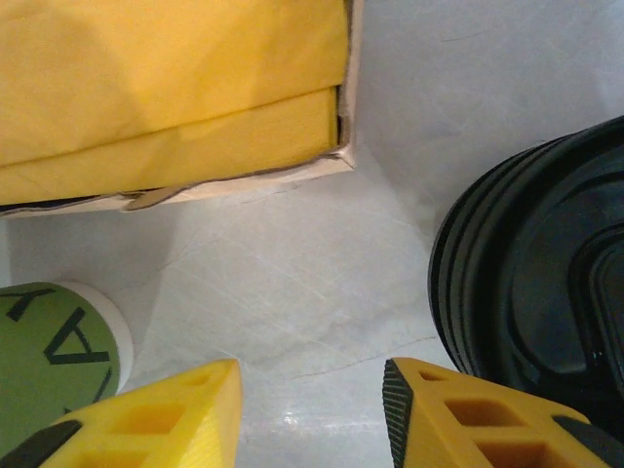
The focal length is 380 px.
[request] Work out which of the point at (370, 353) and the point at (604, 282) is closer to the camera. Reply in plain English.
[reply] Comparing the point at (370, 353) with the point at (604, 282), the nearer to the camera is the point at (604, 282).
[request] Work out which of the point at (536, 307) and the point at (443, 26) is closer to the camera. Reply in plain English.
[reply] Comparing the point at (536, 307) with the point at (443, 26), the nearer to the camera is the point at (536, 307).
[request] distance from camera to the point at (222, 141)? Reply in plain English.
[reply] From the viewpoint of this photo, the point at (222, 141) is 0.114 metres away.
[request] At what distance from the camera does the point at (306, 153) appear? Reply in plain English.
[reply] Measured from the camera, the point at (306, 153) is 0.104 metres away.
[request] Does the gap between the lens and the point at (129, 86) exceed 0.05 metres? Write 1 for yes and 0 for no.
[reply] 1
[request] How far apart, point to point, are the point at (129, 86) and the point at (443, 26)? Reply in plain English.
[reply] The distance from the point at (129, 86) to the point at (443, 26) is 0.107 metres.
